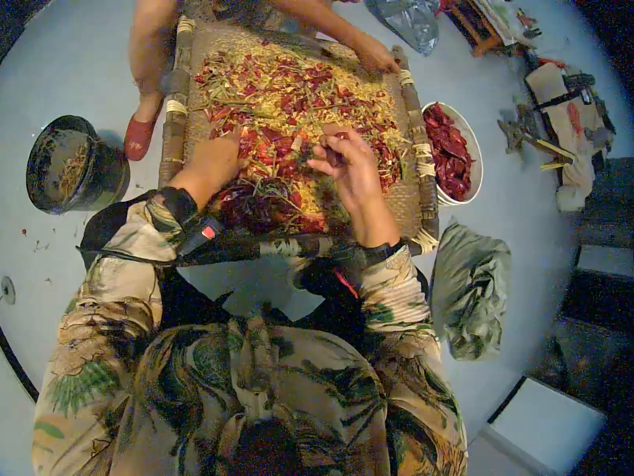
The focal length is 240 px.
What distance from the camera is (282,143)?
0.463 metres

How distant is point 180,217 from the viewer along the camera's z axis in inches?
10.59

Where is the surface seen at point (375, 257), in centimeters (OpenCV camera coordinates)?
(8.4, 2.7, 33.8)

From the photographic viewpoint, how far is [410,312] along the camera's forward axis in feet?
1.108

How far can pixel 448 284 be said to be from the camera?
2.807ft

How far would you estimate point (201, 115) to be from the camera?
401 mm

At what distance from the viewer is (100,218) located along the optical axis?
24.3 cm

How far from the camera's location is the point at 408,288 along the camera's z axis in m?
0.339

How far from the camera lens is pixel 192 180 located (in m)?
0.288

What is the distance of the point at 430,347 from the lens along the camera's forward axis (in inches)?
11.60
